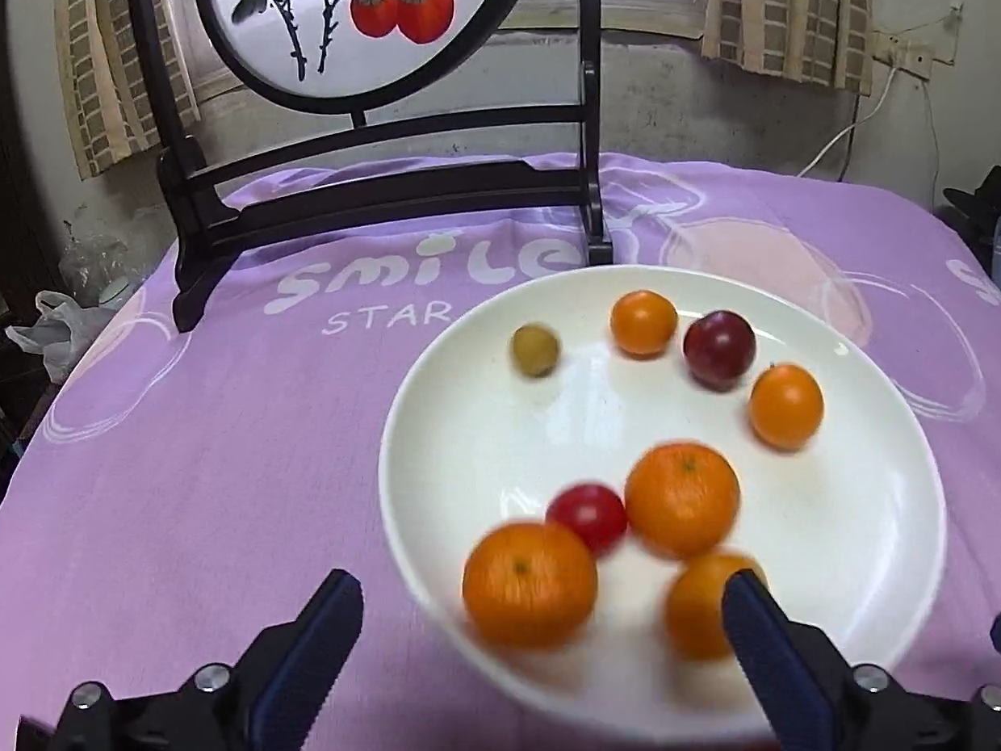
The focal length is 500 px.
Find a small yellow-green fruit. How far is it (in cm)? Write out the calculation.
Location: (534, 350)
Edge pixels: (535, 323), (535, 379)
Apparent size = 379 - 323 = 56 px
True size: about 2.9 cm
Distance from the camera = focal length * true size / apparent size = 500 * 2.9 / 56 = 25.9 cm
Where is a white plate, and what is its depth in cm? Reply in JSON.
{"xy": [856, 576], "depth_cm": 17.8}
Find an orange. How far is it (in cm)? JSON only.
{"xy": [787, 406], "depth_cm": 20.4}
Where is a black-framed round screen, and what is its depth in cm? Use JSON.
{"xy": [379, 180], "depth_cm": 34.0}
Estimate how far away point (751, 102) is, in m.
0.765
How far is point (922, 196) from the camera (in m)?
0.849
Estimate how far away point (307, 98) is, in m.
0.281
